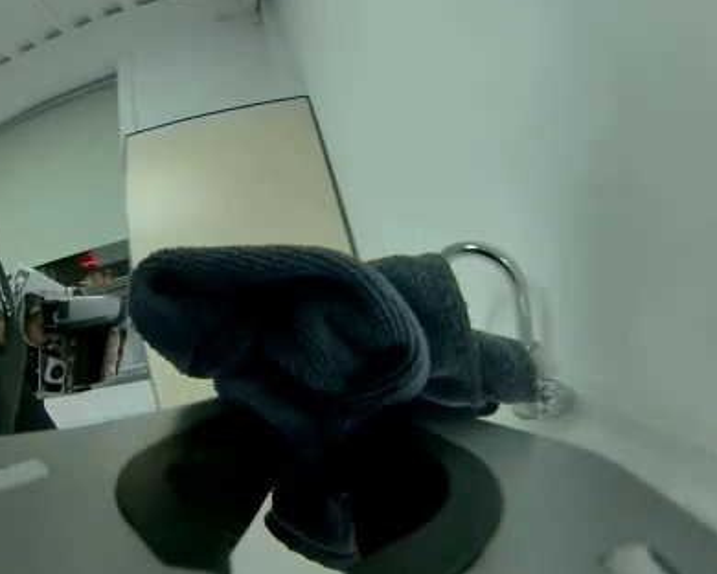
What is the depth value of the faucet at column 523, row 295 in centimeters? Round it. about 36 centimeters
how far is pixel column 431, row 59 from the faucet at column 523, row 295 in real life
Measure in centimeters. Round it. about 45 centimeters
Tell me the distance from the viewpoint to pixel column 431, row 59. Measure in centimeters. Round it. about 43 centimeters
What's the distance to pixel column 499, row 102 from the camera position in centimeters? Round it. about 35 centimeters
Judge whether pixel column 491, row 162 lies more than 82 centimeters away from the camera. no
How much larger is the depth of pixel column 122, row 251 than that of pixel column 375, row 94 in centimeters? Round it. about 77 centimeters
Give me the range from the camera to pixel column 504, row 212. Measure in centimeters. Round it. about 42 centimeters
